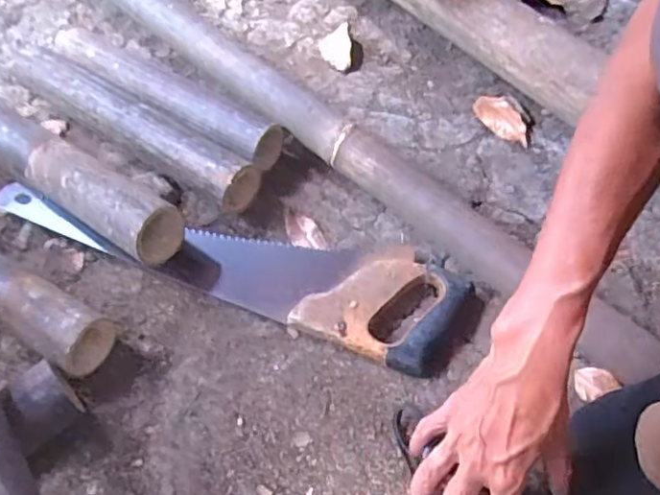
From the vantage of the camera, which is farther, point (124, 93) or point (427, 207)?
point (124, 93)

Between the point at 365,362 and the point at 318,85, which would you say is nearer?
the point at 365,362

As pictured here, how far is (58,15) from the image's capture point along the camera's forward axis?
89.3 centimetres

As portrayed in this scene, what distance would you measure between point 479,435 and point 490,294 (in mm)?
209

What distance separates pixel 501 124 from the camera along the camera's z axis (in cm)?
73.3

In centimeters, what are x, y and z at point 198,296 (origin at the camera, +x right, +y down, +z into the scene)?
(-13.1, 4.9, 62.6)

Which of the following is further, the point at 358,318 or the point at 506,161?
the point at 506,161

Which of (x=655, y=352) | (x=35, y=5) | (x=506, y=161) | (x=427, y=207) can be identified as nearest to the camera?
(x=655, y=352)

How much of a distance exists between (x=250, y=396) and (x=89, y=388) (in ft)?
0.471

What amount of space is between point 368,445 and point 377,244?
0.211 meters

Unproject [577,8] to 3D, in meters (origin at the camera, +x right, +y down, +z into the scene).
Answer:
(0.349, -0.338, 0.854)

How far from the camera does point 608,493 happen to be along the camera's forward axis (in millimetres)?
495

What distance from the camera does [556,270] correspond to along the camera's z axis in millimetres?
400

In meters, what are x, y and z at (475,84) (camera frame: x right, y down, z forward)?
(0.187, -0.210, 0.788)

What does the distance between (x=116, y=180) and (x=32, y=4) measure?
1.520 feet

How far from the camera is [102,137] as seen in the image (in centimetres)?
72.6

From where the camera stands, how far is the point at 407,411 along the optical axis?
1.758ft

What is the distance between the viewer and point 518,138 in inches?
28.33

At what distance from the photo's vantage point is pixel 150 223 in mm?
584

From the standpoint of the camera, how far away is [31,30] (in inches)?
34.37

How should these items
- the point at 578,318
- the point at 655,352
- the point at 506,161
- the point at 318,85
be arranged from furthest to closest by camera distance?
1. the point at 318,85
2. the point at 506,161
3. the point at 655,352
4. the point at 578,318

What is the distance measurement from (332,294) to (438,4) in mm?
368

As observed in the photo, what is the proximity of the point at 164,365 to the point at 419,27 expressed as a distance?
56.1cm
